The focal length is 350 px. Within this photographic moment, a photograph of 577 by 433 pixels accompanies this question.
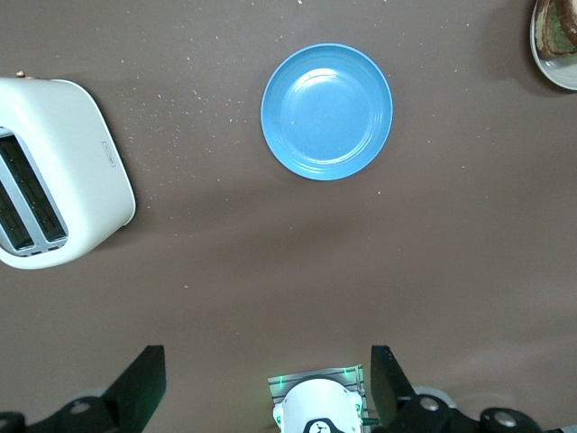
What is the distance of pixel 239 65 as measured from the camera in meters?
0.516

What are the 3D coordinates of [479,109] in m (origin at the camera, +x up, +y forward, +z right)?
(0.177, 0.555, 0.300)

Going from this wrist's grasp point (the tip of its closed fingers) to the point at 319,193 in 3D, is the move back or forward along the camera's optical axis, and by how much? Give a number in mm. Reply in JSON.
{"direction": "forward", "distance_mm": 424}

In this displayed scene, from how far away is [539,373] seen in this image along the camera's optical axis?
745 millimetres

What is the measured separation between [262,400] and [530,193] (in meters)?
0.657

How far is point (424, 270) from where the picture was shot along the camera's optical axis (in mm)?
647

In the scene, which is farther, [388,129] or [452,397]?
[452,397]

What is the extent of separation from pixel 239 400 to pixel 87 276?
39.6 centimetres

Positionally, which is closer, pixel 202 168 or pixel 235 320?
pixel 202 168

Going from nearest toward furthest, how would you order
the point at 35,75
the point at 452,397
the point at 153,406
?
the point at 153,406
the point at 35,75
the point at 452,397

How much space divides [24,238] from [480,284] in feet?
2.431

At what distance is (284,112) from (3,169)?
0.363 metres

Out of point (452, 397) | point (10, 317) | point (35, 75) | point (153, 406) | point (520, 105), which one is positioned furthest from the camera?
point (452, 397)

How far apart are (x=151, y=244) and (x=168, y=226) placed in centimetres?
4.5

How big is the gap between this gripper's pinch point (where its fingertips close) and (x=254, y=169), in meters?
0.433

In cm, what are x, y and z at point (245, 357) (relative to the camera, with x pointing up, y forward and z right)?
(-27.4, 69.5, -9.2)

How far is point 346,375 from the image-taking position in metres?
0.723

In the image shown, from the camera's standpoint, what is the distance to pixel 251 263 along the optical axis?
2.052 ft

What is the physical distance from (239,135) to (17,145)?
28.2cm

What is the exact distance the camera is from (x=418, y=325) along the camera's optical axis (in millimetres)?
689

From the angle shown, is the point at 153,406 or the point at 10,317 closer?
the point at 153,406

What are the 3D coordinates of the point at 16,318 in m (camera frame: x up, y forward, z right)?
(-0.181, 0.637, -0.505)

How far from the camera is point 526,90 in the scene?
0.549 meters

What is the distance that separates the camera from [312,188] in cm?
58.5

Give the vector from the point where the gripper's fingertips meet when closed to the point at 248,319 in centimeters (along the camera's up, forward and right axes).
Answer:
(-12.7, 50.0, -7.2)

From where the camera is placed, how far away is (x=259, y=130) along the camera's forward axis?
0.549 m

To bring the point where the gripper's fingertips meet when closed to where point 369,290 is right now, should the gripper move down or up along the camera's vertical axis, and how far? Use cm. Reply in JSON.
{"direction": "down", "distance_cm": 6.9}
